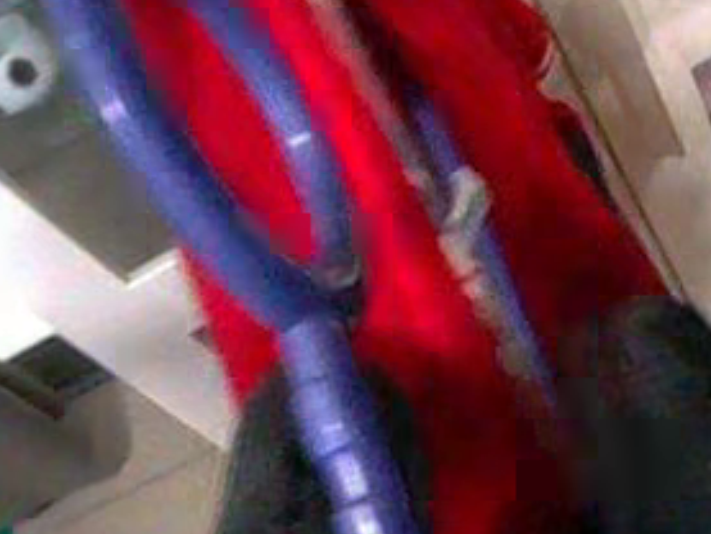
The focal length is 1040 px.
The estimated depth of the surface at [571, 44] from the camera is 503 mm.
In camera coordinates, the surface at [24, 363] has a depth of 1127 mm.
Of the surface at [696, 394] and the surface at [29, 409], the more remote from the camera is the surface at [29, 409].
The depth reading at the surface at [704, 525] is 62 mm.
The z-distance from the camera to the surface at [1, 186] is 565 mm.
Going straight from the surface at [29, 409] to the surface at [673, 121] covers 756 mm.
